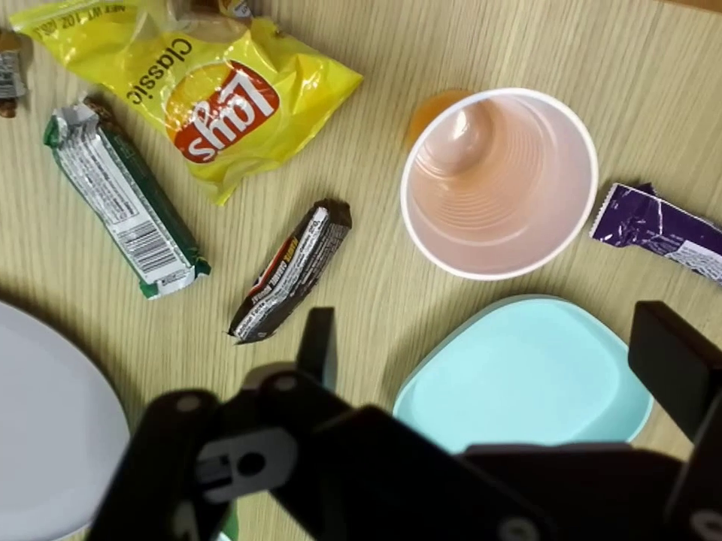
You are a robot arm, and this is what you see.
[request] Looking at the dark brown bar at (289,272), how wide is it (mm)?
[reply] I'd say 35 mm.
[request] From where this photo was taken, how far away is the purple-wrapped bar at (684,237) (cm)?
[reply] I'd estimate 37.1 cm.
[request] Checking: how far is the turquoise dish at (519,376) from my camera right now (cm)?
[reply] Around 44.4 cm.
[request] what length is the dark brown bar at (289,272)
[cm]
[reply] It's 12.4 cm long.
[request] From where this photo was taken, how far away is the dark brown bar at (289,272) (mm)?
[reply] Roughly 364 mm.
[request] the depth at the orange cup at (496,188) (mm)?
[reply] Looks like 332 mm.
